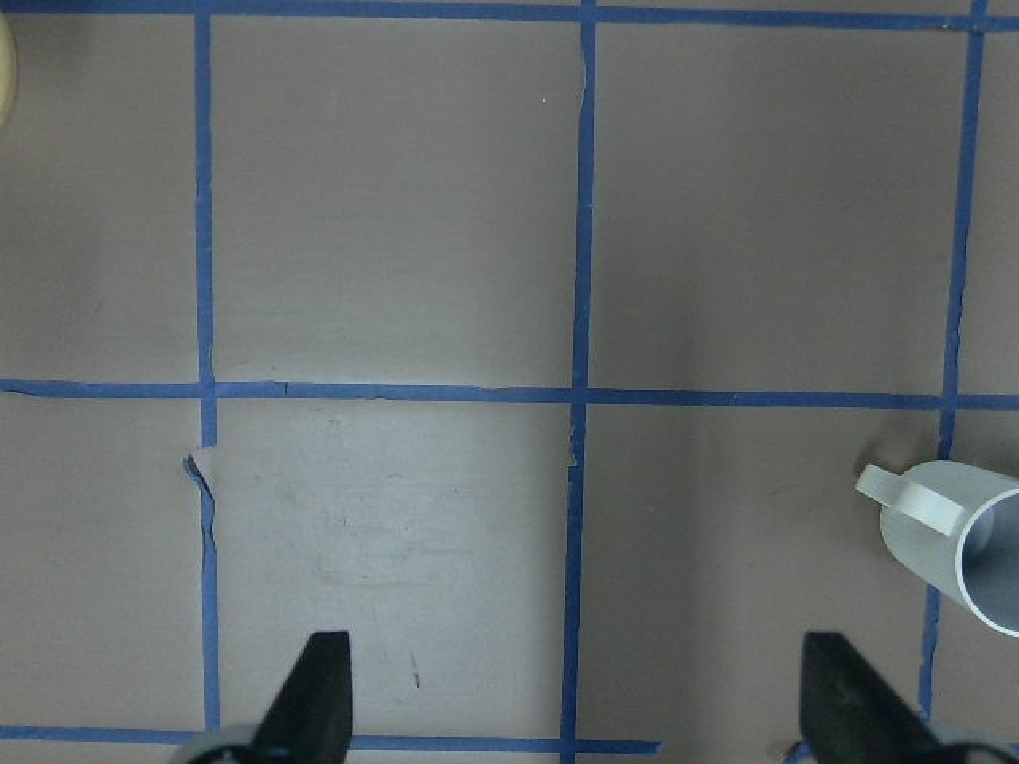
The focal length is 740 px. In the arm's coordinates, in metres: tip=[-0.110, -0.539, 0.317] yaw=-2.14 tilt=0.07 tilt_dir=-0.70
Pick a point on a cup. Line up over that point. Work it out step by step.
Cup: pixel (949, 516)
Going straight down, the gripper lands at: (532, 452)
Gap right in the image ~ 0.224 m
Gap up in the image ~ -0.028 m
Image right, in the arm's axes = (cos(yaw), sin(yaw)) = (cos(-2.14), sin(-2.14)) = (-0.539, -0.842)
Image up, in the arm's axes = (-sin(yaw), cos(yaw)) = (0.842, -0.539)
Move = gap right * image right + gap up * image up = 0.224 * (-0.539, -0.842) + (-0.028) * (0.842, -0.539) = (-0.144, -0.174) m
Goal = tip + move = (-0.110, -0.539) + (-0.144, -0.174) = (-0.254, -0.713) m
Length of the move = sqrt((-0.144)**2 + (-0.174)**2) = 0.226 m
Already lined up (within 0.02 m)? 0.226 >= 0.02, so no
